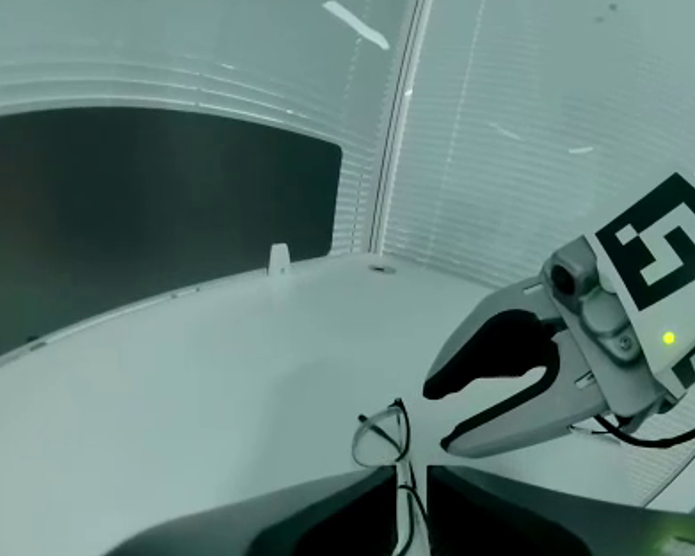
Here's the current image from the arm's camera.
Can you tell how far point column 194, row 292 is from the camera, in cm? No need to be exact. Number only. 42
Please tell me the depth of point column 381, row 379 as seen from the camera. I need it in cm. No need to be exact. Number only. 26
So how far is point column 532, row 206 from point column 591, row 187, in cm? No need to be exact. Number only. 15
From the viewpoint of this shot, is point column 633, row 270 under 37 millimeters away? no
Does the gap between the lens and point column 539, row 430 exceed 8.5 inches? no
